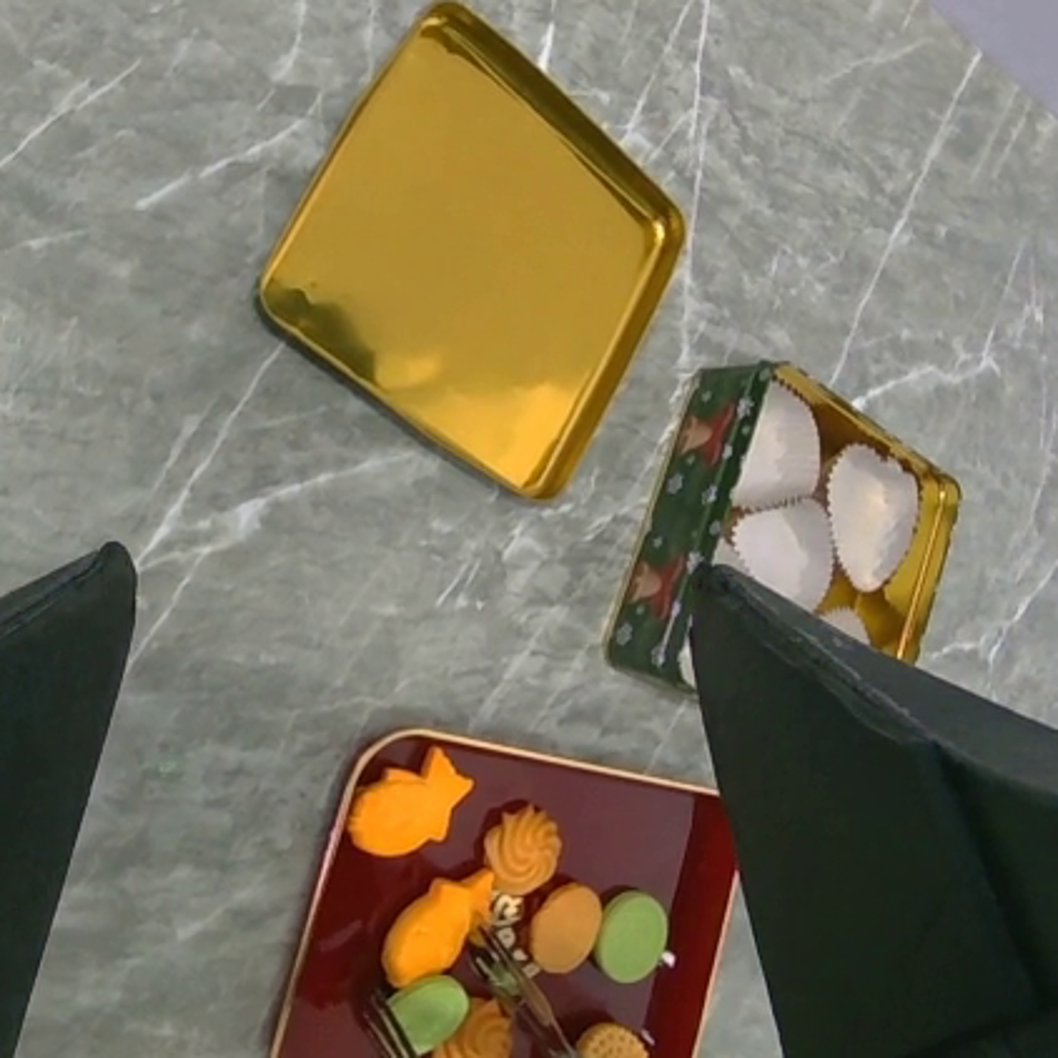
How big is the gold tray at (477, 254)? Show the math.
Real size ≈ 17.8 cm
Edge pixels: (336, 142), (630, 356)
Size in the image = sqrt((630 - 336)^2 + (356 - 142)^2) = 364 px
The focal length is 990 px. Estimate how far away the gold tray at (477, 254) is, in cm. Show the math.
Distance = focal length * real size / size in the image = 990 * 17.8 / 364 = 48.4 cm
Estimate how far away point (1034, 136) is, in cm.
68.3
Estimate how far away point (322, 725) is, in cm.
42.5
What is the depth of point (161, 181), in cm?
39.0
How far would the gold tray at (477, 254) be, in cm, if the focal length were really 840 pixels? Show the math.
Distance = focal length * real size / size in the image = 840 * 17.8 / 364 = 41.1 cm
